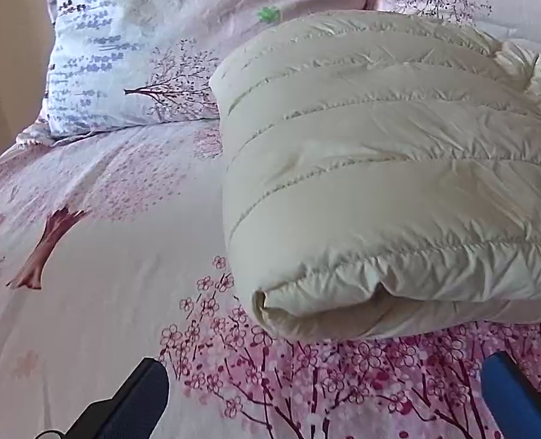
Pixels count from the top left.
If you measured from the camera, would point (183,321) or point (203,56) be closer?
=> point (183,321)
